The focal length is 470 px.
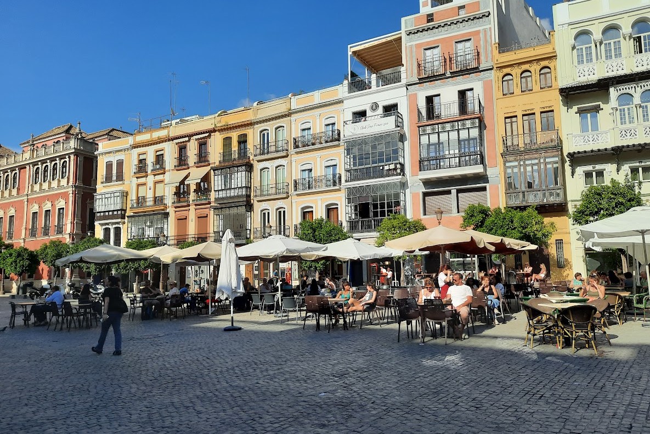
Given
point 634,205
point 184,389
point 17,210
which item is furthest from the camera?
point 17,210

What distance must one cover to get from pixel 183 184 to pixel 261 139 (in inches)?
326

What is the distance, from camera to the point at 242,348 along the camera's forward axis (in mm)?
10352

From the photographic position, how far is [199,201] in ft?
129

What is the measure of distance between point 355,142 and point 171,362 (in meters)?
24.9

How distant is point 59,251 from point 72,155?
35.5 feet

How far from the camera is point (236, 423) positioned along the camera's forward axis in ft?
17.5

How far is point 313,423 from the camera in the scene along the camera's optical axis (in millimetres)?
5277

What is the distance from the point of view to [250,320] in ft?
52.1

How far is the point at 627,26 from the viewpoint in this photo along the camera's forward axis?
82.5 feet

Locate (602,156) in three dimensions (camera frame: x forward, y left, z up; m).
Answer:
(25.19, -14.74, 3.22)

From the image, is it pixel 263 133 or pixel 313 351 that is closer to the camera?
pixel 313 351

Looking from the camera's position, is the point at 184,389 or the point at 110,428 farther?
the point at 184,389

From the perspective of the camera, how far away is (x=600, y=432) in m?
4.77

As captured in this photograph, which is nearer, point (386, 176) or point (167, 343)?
point (167, 343)

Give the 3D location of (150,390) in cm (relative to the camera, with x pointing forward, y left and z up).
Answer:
(686, 253, -251)

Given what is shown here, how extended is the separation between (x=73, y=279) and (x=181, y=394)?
39.5 meters

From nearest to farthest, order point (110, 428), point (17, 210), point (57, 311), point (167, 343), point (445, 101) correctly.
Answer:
point (110, 428) < point (167, 343) < point (57, 311) < point (445, 101) < point (17, 210)

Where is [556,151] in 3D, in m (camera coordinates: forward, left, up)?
(25.91, -12.67, 3.59)

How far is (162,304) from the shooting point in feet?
55.4

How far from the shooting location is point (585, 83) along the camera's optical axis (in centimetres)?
2545

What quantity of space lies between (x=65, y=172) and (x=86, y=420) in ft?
157

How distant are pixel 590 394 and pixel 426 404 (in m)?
2.16
